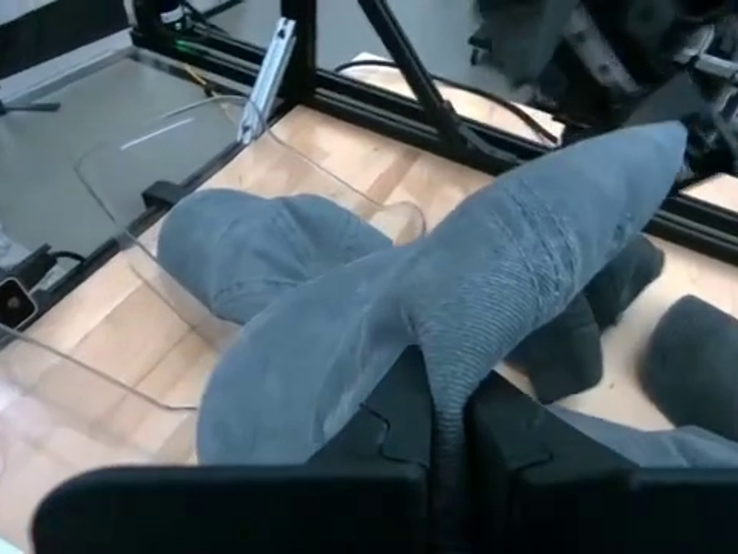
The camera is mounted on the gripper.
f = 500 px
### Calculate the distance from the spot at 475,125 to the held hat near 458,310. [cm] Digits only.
60.1

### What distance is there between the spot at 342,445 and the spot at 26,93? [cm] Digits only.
268.0

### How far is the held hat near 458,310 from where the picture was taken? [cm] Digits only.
9.2

